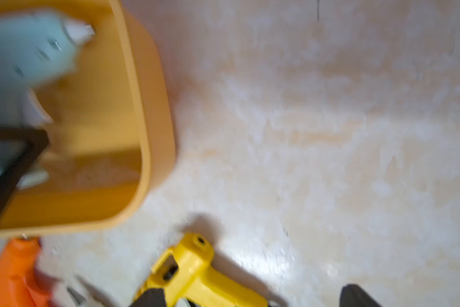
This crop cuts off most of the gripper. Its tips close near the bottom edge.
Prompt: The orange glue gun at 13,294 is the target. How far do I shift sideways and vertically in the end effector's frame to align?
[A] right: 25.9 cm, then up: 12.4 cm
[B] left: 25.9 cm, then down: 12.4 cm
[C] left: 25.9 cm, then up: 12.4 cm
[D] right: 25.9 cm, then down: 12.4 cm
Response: [B] left: 25.9 cm, then down: 12.4 cm

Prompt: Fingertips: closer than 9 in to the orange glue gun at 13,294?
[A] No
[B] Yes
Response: [A] No

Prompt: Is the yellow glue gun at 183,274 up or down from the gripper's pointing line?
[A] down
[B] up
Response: [A] down

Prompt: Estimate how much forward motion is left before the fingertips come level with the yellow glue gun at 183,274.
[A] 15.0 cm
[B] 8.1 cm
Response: [B] 8.1 cm

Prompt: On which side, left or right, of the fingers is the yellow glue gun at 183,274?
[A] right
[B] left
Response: [B] left

